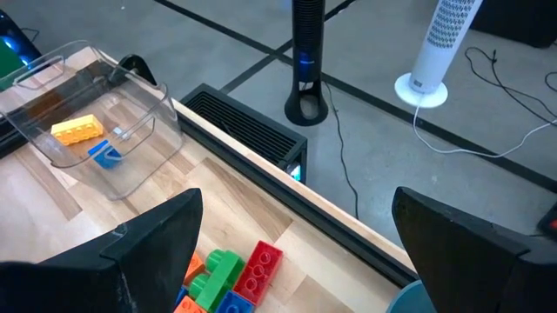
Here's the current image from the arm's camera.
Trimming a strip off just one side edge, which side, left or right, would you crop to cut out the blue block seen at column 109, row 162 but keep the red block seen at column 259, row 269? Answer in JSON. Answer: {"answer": "left"}
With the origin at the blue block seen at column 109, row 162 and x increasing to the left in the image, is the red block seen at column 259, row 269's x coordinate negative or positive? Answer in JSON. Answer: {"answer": "negative"}
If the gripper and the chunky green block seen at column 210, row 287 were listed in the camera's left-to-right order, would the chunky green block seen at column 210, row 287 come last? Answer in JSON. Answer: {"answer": "no"}
